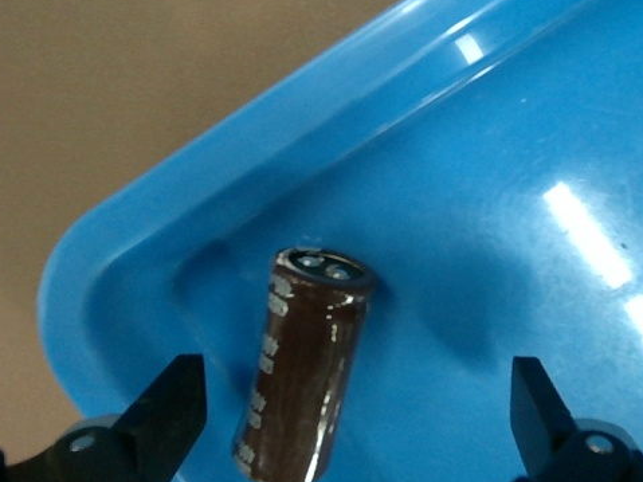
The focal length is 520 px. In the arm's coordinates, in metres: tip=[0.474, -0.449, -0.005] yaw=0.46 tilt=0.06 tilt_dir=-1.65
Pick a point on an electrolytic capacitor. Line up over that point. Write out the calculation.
Electrolytic capacitor: at (302, 386)
Where the gripper would land: (358, 385)
Error right in the image ≈ -0.012 m
Error up in the image ≈ 0.015 m
Image right, in the arm's axes = (cos(yaw), sin(yaw)) = (cos(0.46), sin(0.46)) = (0.896, 0.444)
Image up, in the arm's axes = (-sin(yaw), cos(yaw)) = (-0.444, 0.896)
Move = error right · image right + error up · image up = -0.012 · (0.896, 0.444) + 0.015 · (-0.444, 0.896) = (-0.017, 0.008) m
New position = tip + move = (0.474, -0.449) + (-0.017, 0.008) = (0.457, -0.441) m
Distance to move = √((-0.017)² + 0.008²) = 0.019 m
Lined up to begin with (within 0.02 m)? 0.019 < 0.02, so yes
